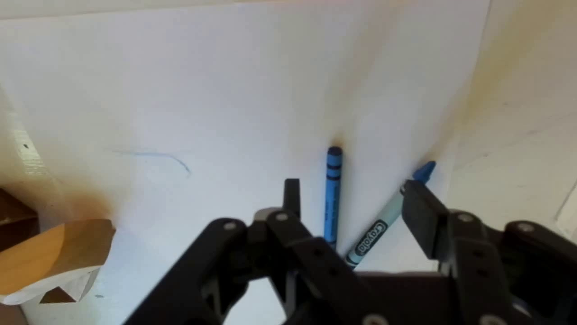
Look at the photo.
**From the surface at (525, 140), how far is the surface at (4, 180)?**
10.9in

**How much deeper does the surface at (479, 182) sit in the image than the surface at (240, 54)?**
1.3in

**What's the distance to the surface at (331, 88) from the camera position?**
6.0in

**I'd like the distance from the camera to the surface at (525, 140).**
6.6in

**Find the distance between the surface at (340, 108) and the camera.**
6.2in

